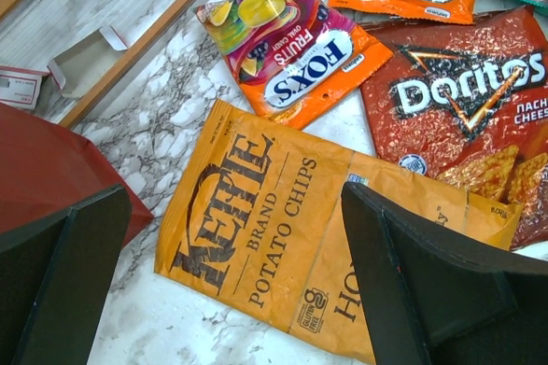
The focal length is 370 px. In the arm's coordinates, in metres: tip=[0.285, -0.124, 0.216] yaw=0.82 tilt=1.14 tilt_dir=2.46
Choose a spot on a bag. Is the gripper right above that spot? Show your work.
Bag: at (252, 231)
Going straight down, the gripper lands at: (274, 220)
Offset right in the image: about -0.020 m
Offset up in the image: about -0.009 m
Image right, in the arm's axes = (cos(yaw), sin(yaw)) = (cos(0.82), sin(0.82)) = (0.682, 0.731)
Image up, in the arm's axes = (-sin(yaw), cos(yaw)) = (-0.731, 0.682)
Move = offset right * image right + offset up * image up = -0.020 * (0.682, 0.731) + (-0.009) * (-0.731, 0.682) = (-0.007, -0.021) m
Goal = tip + move = (0.285, -0.124) + (-0.007, -0.021) = (0.278, -0.145) m
Length of the move = sqrt((-0.007)^2 + (-0.021)^2) = 0.022 m
Lined up (within 0.02 m)? 0.022 >= 0.02, so no
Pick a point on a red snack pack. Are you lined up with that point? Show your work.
Red snack pack: at (457, 104)
Going straight down, the gripper lands at: (274, 220)
Offset right in the image: about 0.164 m
Offset up in the image: about 0.094 m
Image right, in the arm's axes = (cos(yaw), sin(yaw)) = (cos(0.82), sin(0.82)) = (0.682, 0.731)
Image up, in the arm's axes = (-sin(yaw), cos(yaw)) = (-0.731, 0.682)
Move = offset right * image right + offset up * image up = 0.164 * (0.682, 0.731) + 0.094 * (-0.731, 0.682) = (0.043, 0.184) m
Goal = tip + move = (0.285, -0.124) + (0.043, 0.184) = (0.328, 0.060) m
Length of the move = sqrt(0.043^2 + 0.184^2) = 0.189 m
Lined up (within 0.02 m)? 0.189 >= 0.02, so no
